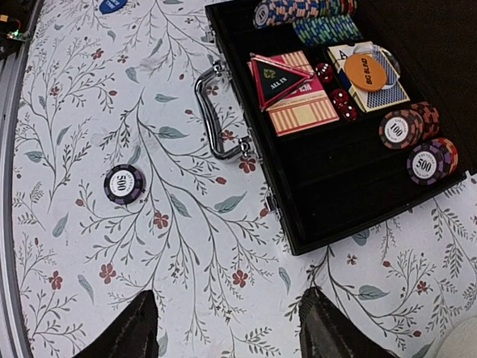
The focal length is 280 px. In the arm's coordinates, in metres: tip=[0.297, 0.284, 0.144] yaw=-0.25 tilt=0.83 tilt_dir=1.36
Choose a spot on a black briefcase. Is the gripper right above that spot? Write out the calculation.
Black briefcase: at (338, 183)
Spot straight below the gripper: (236, 283)
Offset right in the picture ≈ 0.095 m
Offset up in the picture ≈ 0.082 m
Picture right, in the arm's axes = (cos(yaw), sin(yaw)) = (cos(-0.25), sin(-0.25)) = (0.969, -0.247)
Picture up, in the arm's axes = (-sin(yaw), cos(yaw)) = (0.247, 0.969)
Move = offset right * picture right + offset up * picture up = 0.095 * (0.969, -0.247) + 0.082 * (0.247, 0.969) = (0.112, 0.056) m
Target = tip + move = (0.297, 0.284) + (0.112, 0.056) = (0.409, 0.340) m
Distance to move = sqrt(0.112^2 + 0.056^2) = 0.125 m
Lined up (within 0.02 m)? 0.125 >= 0.02, so no
